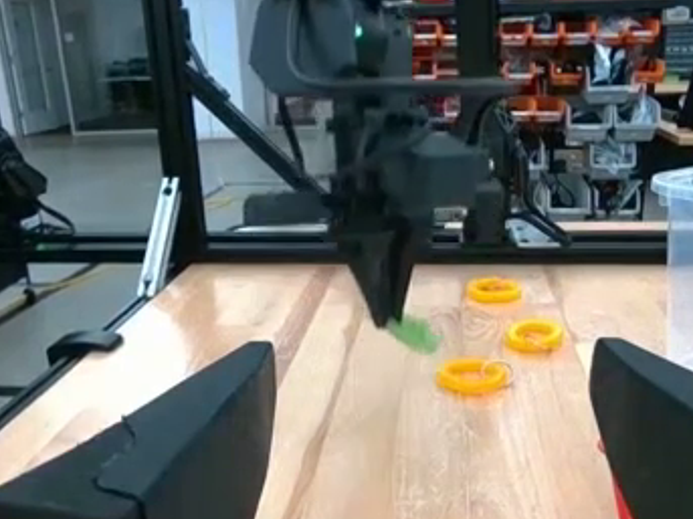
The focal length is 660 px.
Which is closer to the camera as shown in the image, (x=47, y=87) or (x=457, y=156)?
(x=457, y=156)

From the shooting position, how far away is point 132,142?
4738 millimetres

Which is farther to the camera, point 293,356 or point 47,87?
point 47,87

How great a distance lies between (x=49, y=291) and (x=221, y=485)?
10.754ft

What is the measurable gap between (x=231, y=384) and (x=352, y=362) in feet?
1.505

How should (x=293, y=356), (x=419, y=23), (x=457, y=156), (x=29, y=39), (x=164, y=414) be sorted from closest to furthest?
(x=164, y=414)
(x=457, y=156)
(x=293, y=356)
(x=419, y=23)
(x=29, y=39)

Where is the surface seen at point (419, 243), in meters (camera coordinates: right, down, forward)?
(0.050, -0.011, 0.449)

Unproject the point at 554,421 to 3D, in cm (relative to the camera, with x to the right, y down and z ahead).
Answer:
(14.3, 11.1, 44.3)

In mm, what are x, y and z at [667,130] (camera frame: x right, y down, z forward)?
(1042, -420, 2076)

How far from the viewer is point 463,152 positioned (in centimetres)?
38.7

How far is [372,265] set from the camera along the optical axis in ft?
1.457

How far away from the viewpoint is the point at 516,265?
747 millimetres

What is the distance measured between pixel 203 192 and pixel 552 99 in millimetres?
1711

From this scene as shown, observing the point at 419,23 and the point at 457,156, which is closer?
the point at 457,156

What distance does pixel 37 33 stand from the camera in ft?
15.109

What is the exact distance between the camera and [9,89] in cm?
470.4

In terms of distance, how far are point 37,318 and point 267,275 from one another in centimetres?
245.6

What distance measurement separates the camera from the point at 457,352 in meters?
0.549

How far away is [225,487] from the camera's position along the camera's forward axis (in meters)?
0.081

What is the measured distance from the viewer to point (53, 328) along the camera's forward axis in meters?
2.743

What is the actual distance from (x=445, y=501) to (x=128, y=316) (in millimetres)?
400

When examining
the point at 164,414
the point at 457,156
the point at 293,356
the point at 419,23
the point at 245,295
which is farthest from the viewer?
the point at 419,23

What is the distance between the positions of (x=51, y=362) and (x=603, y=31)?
196.4 centimetres
